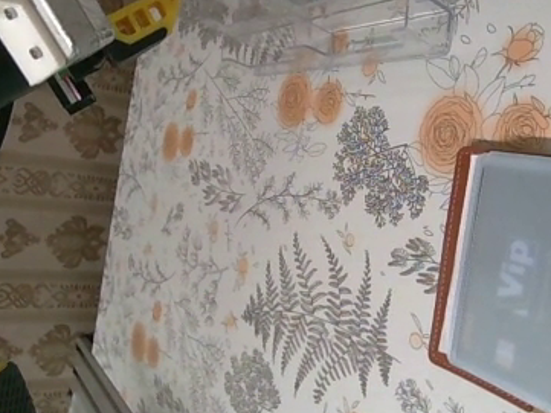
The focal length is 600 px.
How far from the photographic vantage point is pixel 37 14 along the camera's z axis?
0.866 ft

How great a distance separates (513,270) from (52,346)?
26.92 inches

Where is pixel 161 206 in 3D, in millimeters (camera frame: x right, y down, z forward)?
(-112, -1, 597)

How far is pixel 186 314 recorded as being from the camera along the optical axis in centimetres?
52.7

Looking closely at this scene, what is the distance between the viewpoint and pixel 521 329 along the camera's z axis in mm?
235

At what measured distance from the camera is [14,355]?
0.767m

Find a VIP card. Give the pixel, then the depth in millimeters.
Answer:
[519,284], 237 millimeters

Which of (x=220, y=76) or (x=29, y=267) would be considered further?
(x=29, y=267)

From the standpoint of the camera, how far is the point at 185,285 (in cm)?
53.5

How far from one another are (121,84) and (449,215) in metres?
0.586

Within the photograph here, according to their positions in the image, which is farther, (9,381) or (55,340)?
(55,340)

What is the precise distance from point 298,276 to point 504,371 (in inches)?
6.65

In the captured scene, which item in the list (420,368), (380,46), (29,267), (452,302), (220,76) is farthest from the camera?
(29,267)

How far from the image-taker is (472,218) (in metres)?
0.259

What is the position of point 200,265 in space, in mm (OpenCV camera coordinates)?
(-62, 49, 512)

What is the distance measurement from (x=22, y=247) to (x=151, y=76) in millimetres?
271

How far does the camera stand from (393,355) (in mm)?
311

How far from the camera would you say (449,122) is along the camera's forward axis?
0.945 ft
